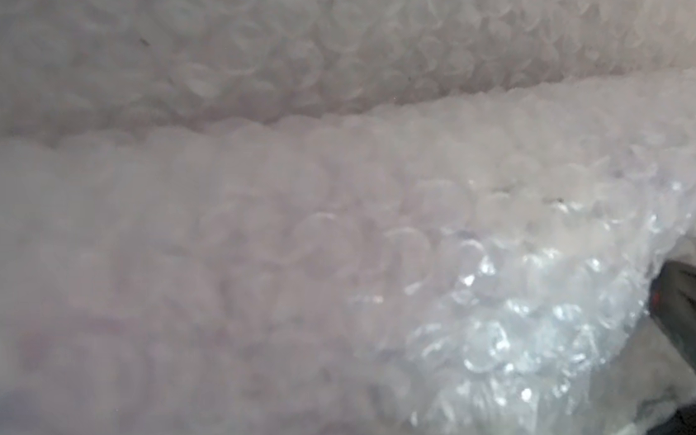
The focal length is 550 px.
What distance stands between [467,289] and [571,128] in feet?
0.14

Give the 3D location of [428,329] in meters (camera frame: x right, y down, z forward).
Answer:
(0.013, 0.017, 0.090)

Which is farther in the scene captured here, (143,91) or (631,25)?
(631,25)

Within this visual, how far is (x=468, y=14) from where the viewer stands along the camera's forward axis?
12.3 cm

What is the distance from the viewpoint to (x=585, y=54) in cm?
14.5

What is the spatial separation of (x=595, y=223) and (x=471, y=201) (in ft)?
0.09

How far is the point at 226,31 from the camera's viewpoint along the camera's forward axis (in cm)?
10.5

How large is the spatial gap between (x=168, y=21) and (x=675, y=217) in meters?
0.10

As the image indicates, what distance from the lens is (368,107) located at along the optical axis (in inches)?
4.89

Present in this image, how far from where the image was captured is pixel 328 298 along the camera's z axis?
0.274 ft

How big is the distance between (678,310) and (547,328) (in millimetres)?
32

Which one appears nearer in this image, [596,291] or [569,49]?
[596,291]

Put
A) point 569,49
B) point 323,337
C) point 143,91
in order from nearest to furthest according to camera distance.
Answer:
1. point 323,337
2. point 143,91
3. point 569,49

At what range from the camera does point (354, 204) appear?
0.290ft

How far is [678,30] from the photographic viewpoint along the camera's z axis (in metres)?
0.16

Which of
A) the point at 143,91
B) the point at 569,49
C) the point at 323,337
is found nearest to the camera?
the point at 323,337

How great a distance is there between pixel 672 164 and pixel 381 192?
6.8cm

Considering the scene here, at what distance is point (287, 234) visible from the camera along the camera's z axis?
8.4cm

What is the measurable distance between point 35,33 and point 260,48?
32mm

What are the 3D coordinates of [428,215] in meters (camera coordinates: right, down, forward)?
(0.013, 0.000, 0.090)

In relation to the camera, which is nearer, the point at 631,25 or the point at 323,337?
the point at 323,337

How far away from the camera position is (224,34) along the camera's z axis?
0.345ft

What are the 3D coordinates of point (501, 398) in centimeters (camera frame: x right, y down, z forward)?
(2.9, 3.2, 10.1)
